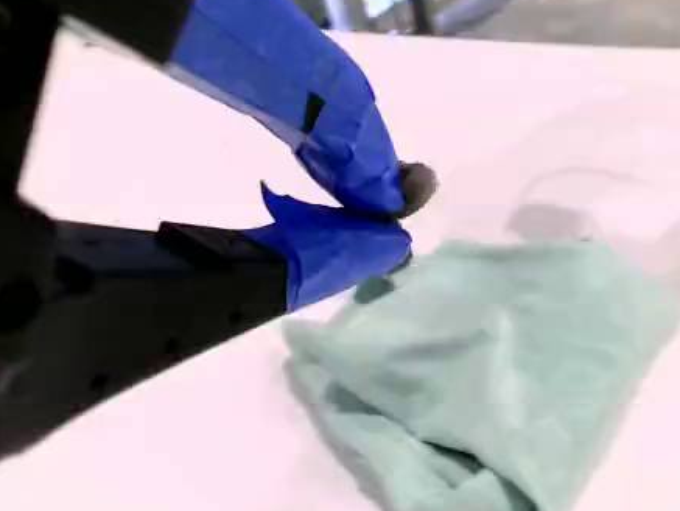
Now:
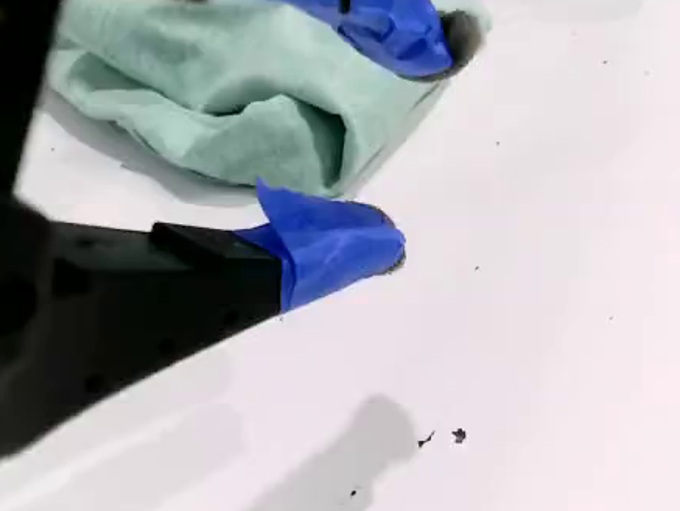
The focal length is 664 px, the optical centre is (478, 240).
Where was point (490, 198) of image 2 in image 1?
out of view
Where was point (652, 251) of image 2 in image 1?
out of view
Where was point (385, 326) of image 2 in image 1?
out of view
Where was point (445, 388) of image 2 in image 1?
out of view
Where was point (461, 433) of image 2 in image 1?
out of view
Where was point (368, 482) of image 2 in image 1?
out of view
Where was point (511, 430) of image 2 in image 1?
out of view
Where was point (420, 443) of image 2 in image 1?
out of view
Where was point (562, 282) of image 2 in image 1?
out of view
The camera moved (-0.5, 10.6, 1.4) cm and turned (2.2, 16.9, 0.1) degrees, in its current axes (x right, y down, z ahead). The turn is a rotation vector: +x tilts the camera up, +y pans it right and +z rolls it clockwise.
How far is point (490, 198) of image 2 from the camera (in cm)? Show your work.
Match in image 1: out of view, so can't triangulate
Depth: about 15.2 cm
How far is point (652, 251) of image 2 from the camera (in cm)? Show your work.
Match in image 1: out of view, so can't triangulate
Depth: about 14.3 cm
